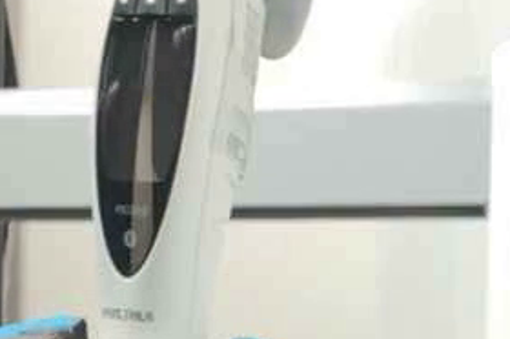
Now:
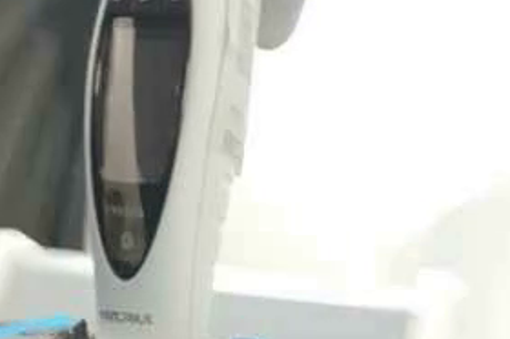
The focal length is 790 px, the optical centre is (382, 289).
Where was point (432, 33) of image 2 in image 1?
out of view
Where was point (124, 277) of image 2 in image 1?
moved
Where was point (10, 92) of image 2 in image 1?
out of view
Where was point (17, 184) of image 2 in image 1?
out of view
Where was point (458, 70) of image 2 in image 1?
out of view
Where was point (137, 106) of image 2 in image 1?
moved
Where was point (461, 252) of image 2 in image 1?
out of view
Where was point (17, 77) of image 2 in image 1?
out of view
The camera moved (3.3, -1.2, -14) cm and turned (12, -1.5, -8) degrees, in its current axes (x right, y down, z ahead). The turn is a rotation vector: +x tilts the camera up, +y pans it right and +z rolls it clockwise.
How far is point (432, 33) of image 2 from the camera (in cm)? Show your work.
Match in image 1: out of view, so can't triangulate
Estimated depth ≈ 104.6 cm
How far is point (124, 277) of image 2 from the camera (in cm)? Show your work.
Match in image 1: it moved, so can't triangulate
Estimated depth ≈ 12.9 cm
